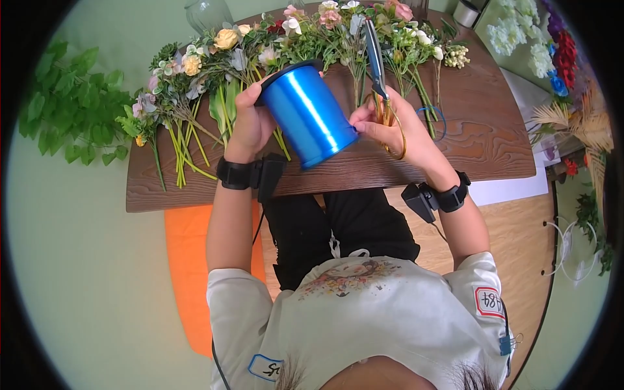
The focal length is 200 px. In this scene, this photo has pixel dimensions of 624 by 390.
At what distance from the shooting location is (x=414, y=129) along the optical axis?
19.2cm

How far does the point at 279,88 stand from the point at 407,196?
0.694 ft

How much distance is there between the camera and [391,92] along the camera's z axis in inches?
7.70

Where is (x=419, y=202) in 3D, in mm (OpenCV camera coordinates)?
(147, 5, 252)

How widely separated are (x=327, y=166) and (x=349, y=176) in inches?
1.63

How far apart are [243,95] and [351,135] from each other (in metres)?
0.118

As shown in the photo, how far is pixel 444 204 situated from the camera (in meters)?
0.228

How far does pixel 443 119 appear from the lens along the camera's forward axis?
31.7cm

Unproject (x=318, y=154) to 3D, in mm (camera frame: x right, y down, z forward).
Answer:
(4, -46, 200)

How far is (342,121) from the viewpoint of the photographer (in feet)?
0.649

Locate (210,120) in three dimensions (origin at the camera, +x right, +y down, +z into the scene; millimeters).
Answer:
(-243, -183, 397)

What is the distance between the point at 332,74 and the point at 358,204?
1.040 feet

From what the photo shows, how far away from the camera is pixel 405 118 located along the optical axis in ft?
0.627

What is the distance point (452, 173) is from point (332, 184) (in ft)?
0.637

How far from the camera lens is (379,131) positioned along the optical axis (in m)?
0.209

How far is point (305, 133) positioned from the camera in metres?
0.196

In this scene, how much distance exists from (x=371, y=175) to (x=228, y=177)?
0.226 metres

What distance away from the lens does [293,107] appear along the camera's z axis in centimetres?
18.7
